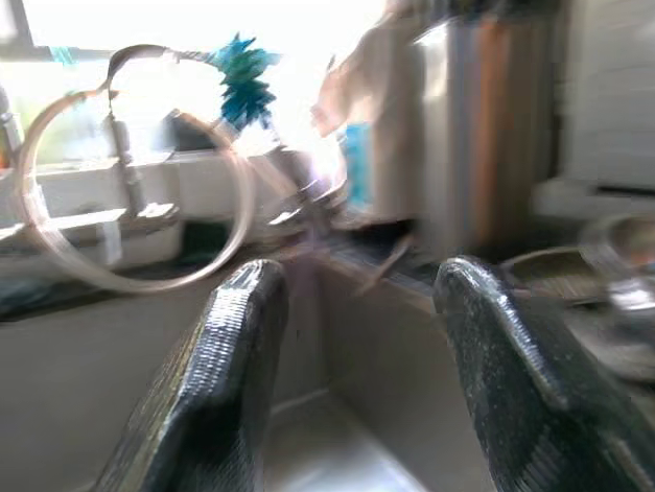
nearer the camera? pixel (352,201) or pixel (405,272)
Pixel (405,272)
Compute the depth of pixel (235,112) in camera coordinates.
0.360 m
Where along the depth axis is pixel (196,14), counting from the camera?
0.520 m
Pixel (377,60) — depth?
0.470 m
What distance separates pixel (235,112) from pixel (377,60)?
0.198 m
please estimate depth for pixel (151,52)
0.423 m
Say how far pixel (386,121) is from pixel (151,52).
0.252 m
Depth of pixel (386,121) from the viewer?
0.470 m
